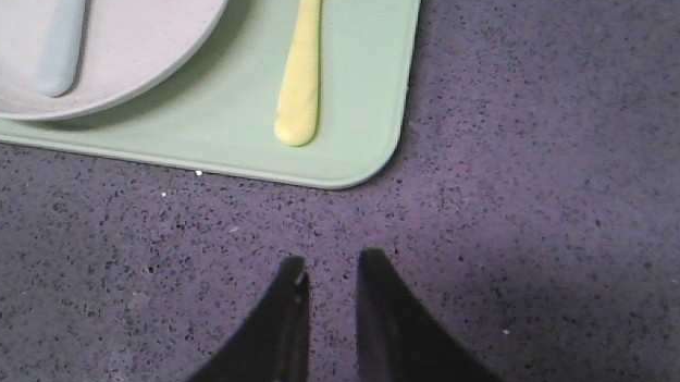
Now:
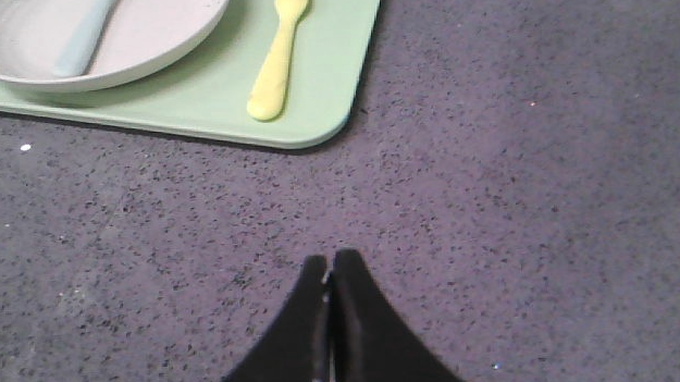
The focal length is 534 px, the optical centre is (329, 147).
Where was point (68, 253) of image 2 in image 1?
[96, 328]
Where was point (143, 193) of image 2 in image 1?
[167, 247]
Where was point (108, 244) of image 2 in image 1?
[138, 316]
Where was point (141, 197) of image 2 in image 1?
[167, 253]
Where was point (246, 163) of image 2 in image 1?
[280, 203]
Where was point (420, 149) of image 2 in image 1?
[485, 181]
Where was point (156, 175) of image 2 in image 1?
[179, 222]
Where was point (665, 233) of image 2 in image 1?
out of view
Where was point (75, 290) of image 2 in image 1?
[112, 375]
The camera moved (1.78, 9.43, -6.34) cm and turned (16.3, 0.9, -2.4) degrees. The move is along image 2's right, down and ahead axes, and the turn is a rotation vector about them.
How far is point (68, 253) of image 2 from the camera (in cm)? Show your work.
Match in image 1: (96, 328)
Lens distortion: small
Corrected for the turn = (96, 328) rotated by (-16.3, -0.9, 2.4) degrees = (37, 511)
Shift in y = 511 - 253 = 258 px
Pixels from centre = 511 - 147 = 364 px
Depth = (focal length * move down - pixels from centre * move ahead) / shift = (534 * 9.43 - 364 * (-6.34)) / 258 = (5035.62 - (-2307.76)) / 258 = 7343.38 / 258 = 28.5 cm
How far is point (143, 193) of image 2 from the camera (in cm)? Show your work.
Match in image 1: (167, 247)
Lens distortion: small
Corrected for the turn = (167, 247) rotated by (-16.3, -0.9, 2.4) degrees = (133, 411)
Shift in y = 411 - 193 = 218 px
Pixels from centre = 411 - 147 = 264 px
Depth = (focal length * move down - pixels from centre * move ahead) / shift = (534 * 9.43 - 264 * (-6.34)) / 218 = (5035.62 - (-1673.76)) / 218 = 6709.38 / 218 = 30.8 cm
